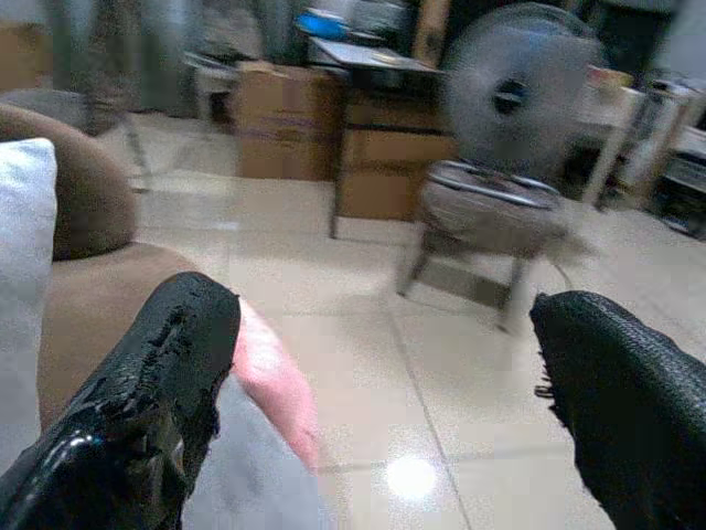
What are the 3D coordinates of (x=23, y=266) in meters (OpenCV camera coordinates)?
(-0.268, 0.004, 0.369)

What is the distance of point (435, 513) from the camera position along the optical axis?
926 millimetres

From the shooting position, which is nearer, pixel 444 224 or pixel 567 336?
pixel 567 336

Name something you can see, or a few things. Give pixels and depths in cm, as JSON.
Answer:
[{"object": "fan", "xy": [512, 93], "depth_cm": 125.7}]

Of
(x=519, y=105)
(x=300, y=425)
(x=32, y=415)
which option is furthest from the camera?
(x=519, y=105)

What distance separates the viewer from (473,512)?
3.077 feet

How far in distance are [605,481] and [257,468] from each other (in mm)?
668

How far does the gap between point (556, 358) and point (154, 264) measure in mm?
950

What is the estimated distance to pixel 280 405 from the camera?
0.79 m

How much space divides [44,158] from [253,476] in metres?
0.49

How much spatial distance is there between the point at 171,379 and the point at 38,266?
1.307 ft

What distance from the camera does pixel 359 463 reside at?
1.00 metres

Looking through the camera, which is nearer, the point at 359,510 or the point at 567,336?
the point at 567,336

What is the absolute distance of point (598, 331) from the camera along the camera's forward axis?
8.0cm

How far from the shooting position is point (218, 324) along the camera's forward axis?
8.9cm

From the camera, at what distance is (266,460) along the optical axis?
686mm

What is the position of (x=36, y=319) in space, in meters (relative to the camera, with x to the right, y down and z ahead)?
(-0.272, 0.050, 0.390)

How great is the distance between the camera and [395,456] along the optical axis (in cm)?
102.8
